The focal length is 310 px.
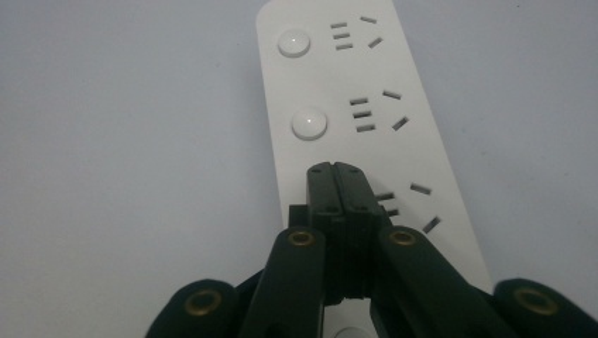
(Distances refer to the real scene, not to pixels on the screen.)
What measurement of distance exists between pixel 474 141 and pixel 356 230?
0.388 feet

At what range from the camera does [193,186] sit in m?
0.15

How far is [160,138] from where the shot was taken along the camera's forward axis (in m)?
0.16

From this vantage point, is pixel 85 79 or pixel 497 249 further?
pixel 85 79

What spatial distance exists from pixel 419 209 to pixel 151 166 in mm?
129

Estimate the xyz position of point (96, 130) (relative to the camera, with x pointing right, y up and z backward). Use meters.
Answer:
(-0.110, 0.021, -0.166)

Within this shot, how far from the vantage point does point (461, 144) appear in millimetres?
153

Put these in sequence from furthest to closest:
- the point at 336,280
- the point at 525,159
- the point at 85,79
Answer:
the point at 85,79 > the point at 525,159 > the point at 336,280

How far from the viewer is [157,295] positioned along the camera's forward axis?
0.14 meters

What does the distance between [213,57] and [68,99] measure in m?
0.09

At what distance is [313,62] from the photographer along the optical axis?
13.6 centimetres

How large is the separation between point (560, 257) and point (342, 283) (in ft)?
0.40

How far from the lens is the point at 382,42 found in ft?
0.45

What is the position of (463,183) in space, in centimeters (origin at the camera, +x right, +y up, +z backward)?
(7.9, -0.7, -14.6)

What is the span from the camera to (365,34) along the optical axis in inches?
5.45

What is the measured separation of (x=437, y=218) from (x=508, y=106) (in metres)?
0.09

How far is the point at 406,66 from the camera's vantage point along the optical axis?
13.1cm

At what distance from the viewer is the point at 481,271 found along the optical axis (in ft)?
0.34

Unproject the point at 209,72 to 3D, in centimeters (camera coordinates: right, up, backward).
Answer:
(-5.1, 5.5, -17.5)

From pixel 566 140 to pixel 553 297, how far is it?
0.14 meters

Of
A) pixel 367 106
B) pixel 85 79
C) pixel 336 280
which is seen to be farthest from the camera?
pixel 85 79

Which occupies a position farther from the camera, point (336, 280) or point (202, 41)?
point (202, 41)

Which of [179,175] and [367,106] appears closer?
[367,106]
